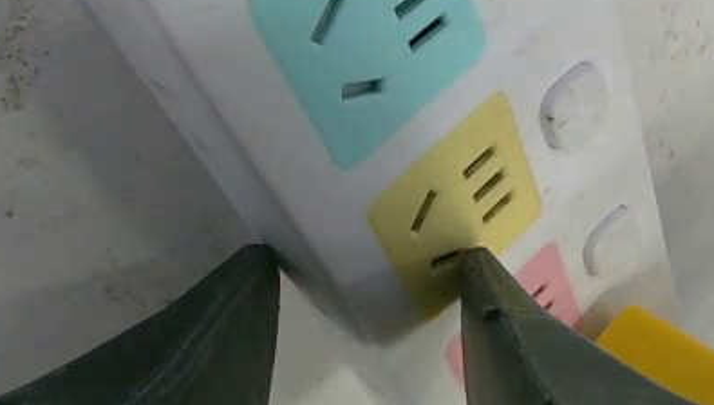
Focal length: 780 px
- distance from camera to the spot at pixel (300,304)? (Unit: cm)
= 17.1
- closer one? the yellow plug near (698,367) / the spot at pixel (644,404)
= spot at pixel (644,404)
- Give the depth of the spot at pixel (132,306) relative to the camera. (Unit: cm)
= 14.7
- Is the spot at pixel (676,197) more than 60 centimeters from where the picture was taken?
= No.
- What is the depth value of the spot at pixel (713,188)? (Unit: cm)
= 26.0
